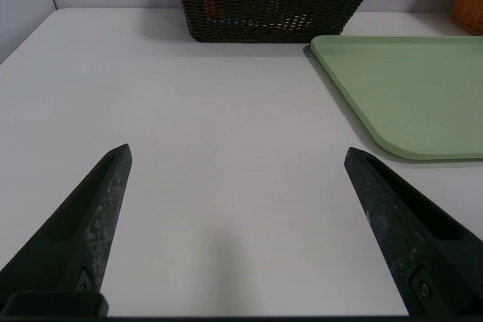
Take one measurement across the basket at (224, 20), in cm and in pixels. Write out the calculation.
Real size ≈ 23.6 cm
Edges: (187, 21), (347, 21)
Size in the image = 347 − 187 = 160 px
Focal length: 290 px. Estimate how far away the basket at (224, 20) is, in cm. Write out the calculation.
Distance from the camera = focal length × real size ÷ size in the image = 290 × 23.6 ÷ 160 = 42.8 cm
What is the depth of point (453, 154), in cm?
26.1
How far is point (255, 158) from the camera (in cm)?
26.0
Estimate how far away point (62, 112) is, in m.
0.301
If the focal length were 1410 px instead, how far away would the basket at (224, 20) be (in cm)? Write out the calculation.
Distance from the camera = focal length × real size ÷ size in the image = 1410 × 23.6 ÷ 160 = 208.0 cm
